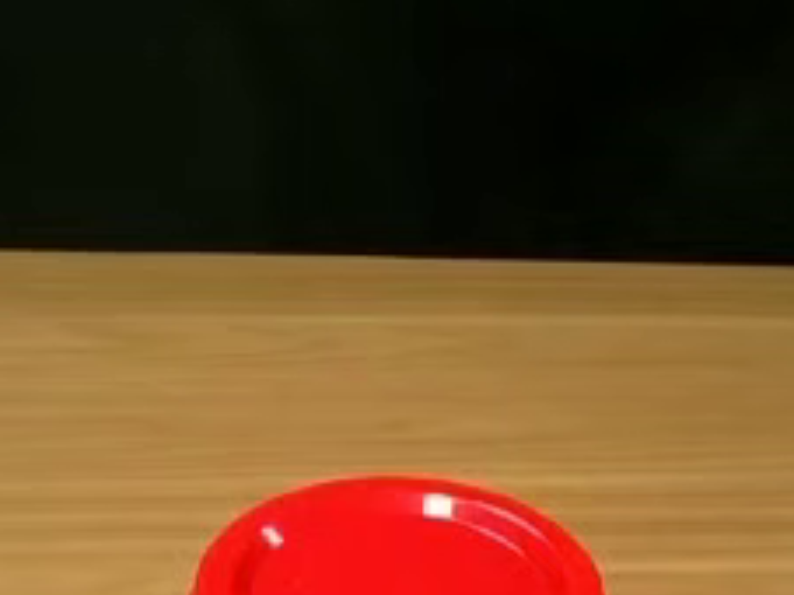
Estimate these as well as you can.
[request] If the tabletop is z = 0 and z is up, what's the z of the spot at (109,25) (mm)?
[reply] 88 mm
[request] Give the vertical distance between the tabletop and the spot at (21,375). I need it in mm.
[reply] 0 mm
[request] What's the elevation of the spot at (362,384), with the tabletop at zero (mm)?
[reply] 0 mm
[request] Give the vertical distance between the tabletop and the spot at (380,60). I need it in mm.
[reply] 77 mm
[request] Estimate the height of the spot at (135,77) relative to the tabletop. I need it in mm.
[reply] 66 mm
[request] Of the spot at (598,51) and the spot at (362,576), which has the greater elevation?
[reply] The spot at (362,576)
